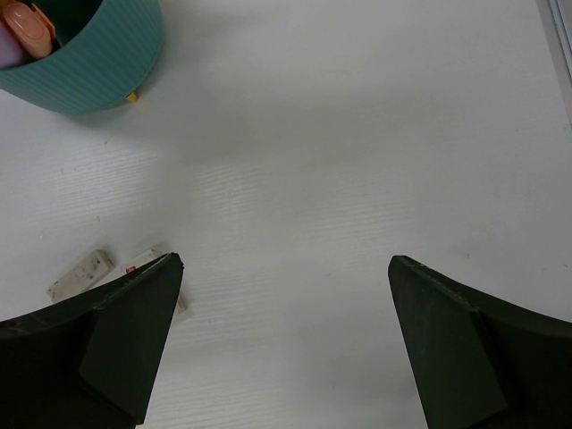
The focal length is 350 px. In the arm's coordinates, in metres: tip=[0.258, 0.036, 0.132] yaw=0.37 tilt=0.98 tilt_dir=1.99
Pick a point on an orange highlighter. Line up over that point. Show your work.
Orange highlighter: at (27, 22)
Spot straight below the gripper: (298, 260)
Error right in the image ≈ -0.144 m
Error up in the image ≈ 0.132 m
Image right, in the arm's axes = (cos(yaw), sin(yaw)) = (cos(0.37), sin(0.37)) = (0.932, 0.362)
Image up, in the arm's axes = (-sin(yaw), cos(yaw)) = (-0.362, 0.932)
Move = error right × image right + error up × image up = -0.144 × (0.932, 0.362) + 0.132 × (-0.362, 0.932) = (-0.182, 0.071) m
New position = tip + move = (0.258, 0.036) + (-0.182, 0.071) = (0.076, 0.107) m
Length of the move = √((-0.182)² + 0.071²) = 0.195 m
Already lined up (within 0.02 m)? 0.195 ≥ 0.02, so no
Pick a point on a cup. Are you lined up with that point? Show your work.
Cup: at (89, 63)
Spot straight below the gripper: (298, 260)
Error right in the image ≈ -0.137 m
Error up in the image ≈ 0.134 m
Image right, in the arm's axes = (cos(yaw), sin(yaw)) = (cos(0.37), sin(0.37)) = (0.932, 0.362)
Image up, in the arm's axes = (-sin(yaw), cos(yaw)) = (-0.362, 0.932)
Move = error right × image right + error up × image up = -0.137 × (0.932, 0.362) + 0.134 × (-0.362, 0.932) = (-0.176, 0.075) m
New position = tip + move = (0.258, 0.036) + (-0.176, 0.075) = (0.082, 0.111) m
Length of the move = √((-0.176)² + 0.075²) = 0.191 m
Lined up (within 0.02 m)? 0.191 ≥ 0.02, so no
